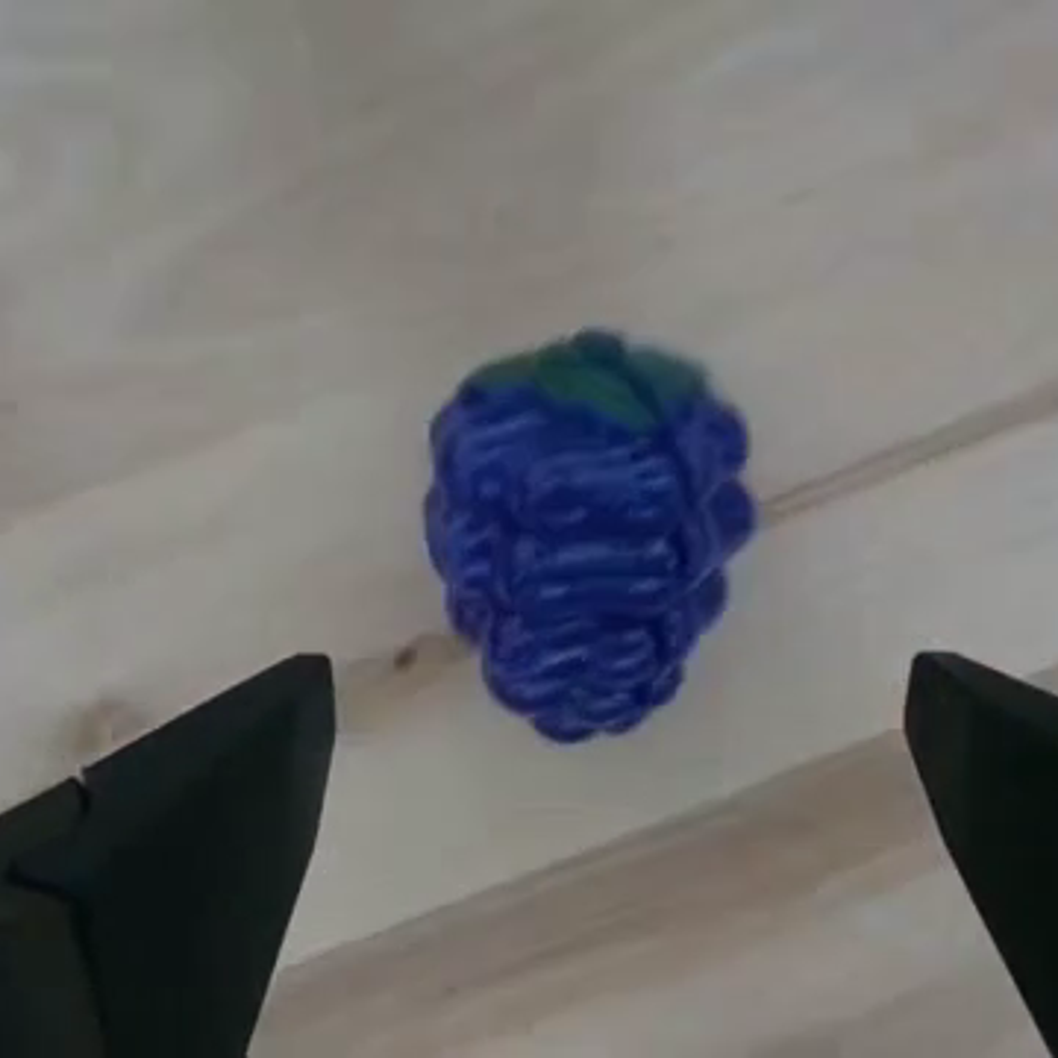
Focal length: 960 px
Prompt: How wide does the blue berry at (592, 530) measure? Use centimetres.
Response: 4.5cm.

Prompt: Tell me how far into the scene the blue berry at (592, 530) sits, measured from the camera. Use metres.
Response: 0.125m.

